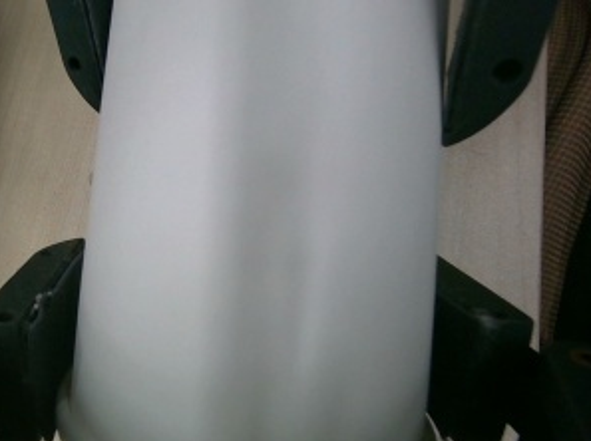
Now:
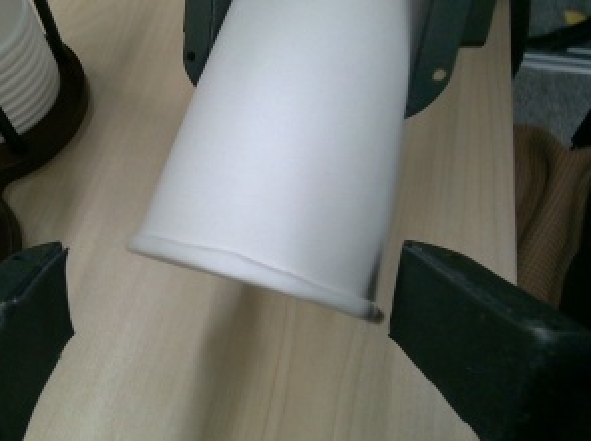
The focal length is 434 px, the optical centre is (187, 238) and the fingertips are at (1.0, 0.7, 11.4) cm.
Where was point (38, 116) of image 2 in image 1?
out of view
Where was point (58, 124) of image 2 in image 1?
out of view
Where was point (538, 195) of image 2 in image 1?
[572, 65]
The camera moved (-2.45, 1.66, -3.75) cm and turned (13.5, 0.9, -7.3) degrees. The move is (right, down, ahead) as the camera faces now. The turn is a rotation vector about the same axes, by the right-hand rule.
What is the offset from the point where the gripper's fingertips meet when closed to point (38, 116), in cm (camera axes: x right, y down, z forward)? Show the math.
Match in image 1: out of view, so can't triangulate
Estimated depth ≈ 21.9 cm
Right of the camera = (x - centre x) * depth / focal length = (38 - 187) * 21.9 / 434 = -7.5 cm
Down from the camera = (y - centre y) * depth / focal length = (116 - 238) * 21.9 / 434 = -6.2 cm
From the fingertips = (right, down, depth) - fingertips = (-7.5, -6.2, 21.9) - (1.0, 0.7, 11.4) = (-8.5, -6.9, 10.5) cm
Between the fingers? no
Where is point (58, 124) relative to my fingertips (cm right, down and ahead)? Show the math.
Match in image 1: out of view, so can't triangulate
Estimated depth ≈ 22.1 cm
Right of the camera = (x - centre x) * depth / focal length = (58 - 187) * 22.1 / 434 = -6.6 cm
Down from the camera = (y - centre y) * depth / focal length = (124 - 238) * 22.1 / 434 = -5.8 cm
From the fingertips = (right, down, depth) - fingertips = (-6.6, -5.8, 22.1) - (1.0, 0.7, 11.4) = (-7.6, -6.5, 10.7) cm
Between the fingers? no
